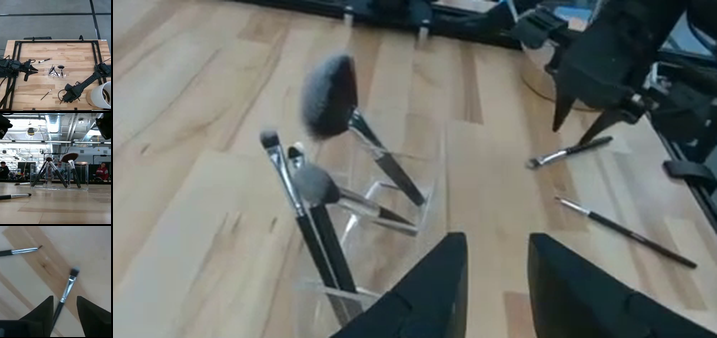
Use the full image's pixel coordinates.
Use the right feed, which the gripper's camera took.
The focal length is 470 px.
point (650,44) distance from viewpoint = 34.1 cm
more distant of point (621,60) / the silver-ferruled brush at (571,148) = the silver-ferruled brush at (571,148)
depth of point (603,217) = 43.6 cm
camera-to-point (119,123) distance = 45.3 cm
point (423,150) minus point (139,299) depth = 16.6 cm
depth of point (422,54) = 65.1 cm
